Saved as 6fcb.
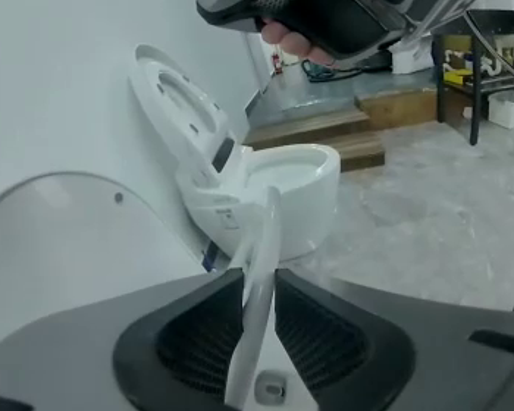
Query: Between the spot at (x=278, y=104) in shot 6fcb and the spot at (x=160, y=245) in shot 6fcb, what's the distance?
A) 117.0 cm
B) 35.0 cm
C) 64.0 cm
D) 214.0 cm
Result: D
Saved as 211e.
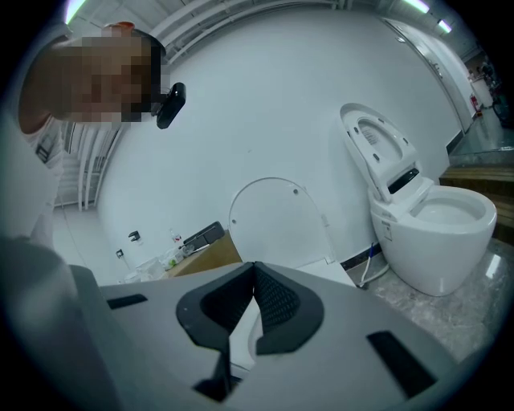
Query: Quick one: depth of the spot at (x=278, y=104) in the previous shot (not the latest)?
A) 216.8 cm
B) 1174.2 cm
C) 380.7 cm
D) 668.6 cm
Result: A
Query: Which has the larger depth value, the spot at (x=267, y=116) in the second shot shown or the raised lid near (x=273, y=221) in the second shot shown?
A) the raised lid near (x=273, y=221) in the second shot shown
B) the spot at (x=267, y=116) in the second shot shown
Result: B
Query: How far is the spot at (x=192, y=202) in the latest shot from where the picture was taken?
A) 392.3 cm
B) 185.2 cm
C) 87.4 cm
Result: C
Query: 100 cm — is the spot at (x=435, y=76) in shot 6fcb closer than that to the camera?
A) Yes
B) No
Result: B
